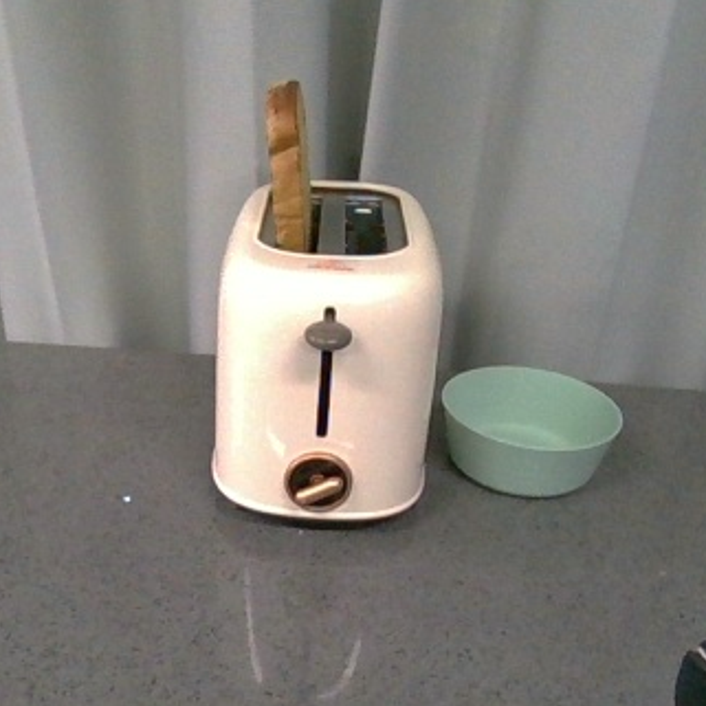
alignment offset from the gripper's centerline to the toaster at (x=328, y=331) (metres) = right: 0.036; down: 0.091
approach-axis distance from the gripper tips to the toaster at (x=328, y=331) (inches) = 14.0
